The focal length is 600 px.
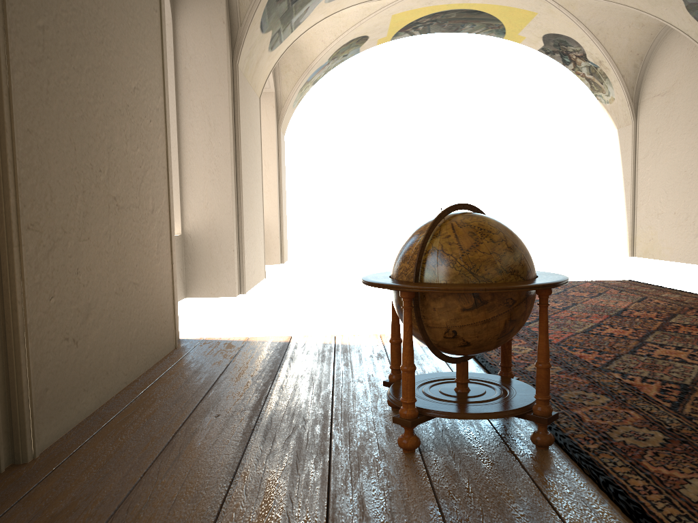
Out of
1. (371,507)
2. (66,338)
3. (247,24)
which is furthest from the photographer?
(247,24)

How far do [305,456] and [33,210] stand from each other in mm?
2156

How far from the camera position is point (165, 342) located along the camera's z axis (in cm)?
620

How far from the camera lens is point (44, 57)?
12.3 ft

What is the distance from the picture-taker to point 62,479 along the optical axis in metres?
3.22

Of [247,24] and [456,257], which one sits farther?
[247,24]

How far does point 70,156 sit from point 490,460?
3311 millimetres

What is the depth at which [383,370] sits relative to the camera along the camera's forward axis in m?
5.41

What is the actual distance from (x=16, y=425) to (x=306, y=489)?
172cm

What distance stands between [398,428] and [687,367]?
2.92 m

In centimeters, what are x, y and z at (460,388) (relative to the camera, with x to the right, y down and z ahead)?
(71, 74, 387)

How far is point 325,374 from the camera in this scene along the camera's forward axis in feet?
17.4

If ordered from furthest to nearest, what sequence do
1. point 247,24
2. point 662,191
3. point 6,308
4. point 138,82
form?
point 662,191 > point 247,24 > point 138,82 > point 6,308

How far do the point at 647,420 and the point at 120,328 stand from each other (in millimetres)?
3967

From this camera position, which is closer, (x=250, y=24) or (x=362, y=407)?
(x=362, y=407)

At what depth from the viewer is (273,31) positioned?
12.5 m

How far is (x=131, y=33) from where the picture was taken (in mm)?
5332

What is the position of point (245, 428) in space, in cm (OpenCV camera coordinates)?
(-68, 101, 397)

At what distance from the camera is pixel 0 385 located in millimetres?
3349

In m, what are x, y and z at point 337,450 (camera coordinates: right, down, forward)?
(-0.07, 1.04, 3.56)

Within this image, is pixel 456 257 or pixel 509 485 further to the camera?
pixel 456 257

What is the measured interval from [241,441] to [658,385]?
3.22m

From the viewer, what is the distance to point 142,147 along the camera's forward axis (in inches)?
219
